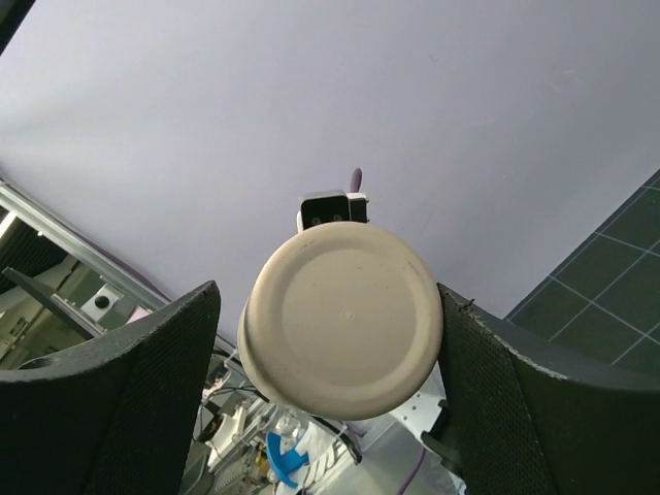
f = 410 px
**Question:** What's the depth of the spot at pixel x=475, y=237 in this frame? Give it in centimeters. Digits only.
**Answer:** 75.9

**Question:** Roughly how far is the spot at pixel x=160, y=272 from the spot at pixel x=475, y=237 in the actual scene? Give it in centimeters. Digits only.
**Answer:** 59.3

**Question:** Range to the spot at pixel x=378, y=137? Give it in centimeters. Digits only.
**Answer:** 70.2

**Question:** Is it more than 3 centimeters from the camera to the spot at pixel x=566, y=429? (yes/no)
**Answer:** Yes.

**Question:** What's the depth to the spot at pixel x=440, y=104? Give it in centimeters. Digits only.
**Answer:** 69.3

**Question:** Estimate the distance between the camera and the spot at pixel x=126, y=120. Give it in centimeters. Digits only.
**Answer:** 67.2

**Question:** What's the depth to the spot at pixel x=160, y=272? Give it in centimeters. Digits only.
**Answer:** 74.7

